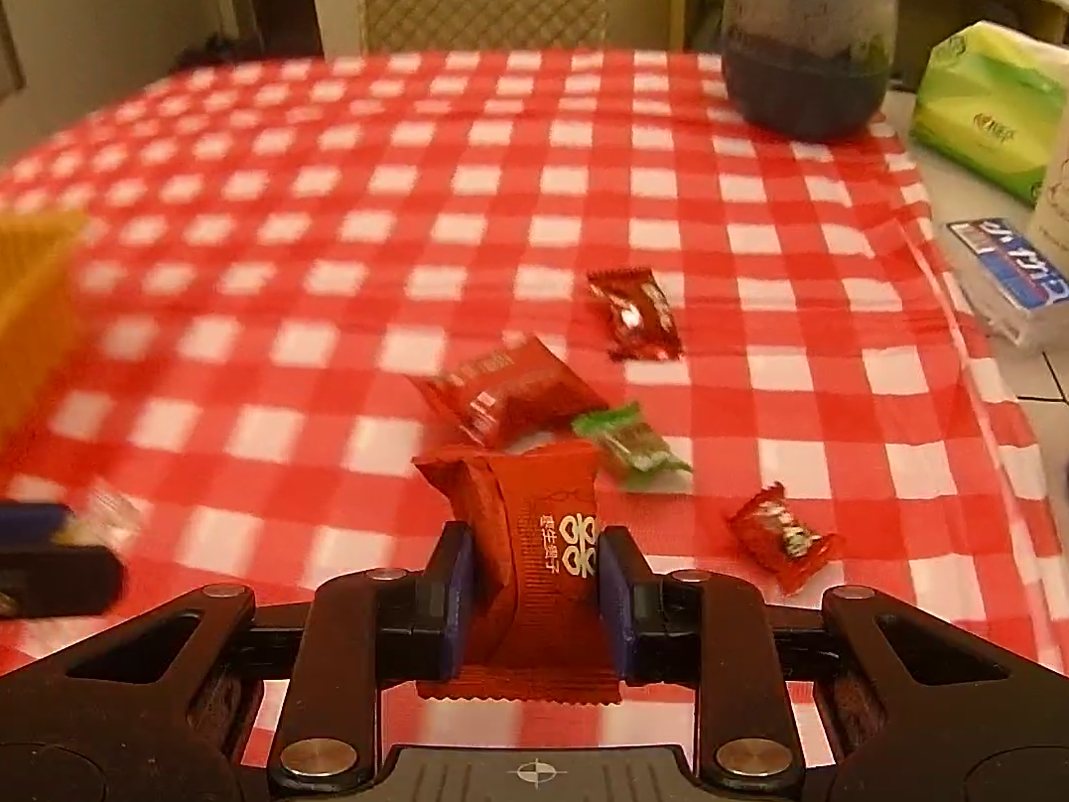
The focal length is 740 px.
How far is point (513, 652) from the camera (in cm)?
12.3
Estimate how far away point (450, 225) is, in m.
0.420
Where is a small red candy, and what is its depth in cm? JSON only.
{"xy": [781, 535], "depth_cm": 23.9}
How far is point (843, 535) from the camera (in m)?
0.255
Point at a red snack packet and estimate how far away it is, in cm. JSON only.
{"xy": [538, 553], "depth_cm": 13.0}
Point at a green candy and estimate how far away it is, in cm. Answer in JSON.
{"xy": [632, 449], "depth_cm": 27.7}
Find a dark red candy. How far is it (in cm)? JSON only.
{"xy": [634, 315], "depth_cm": 33.3}
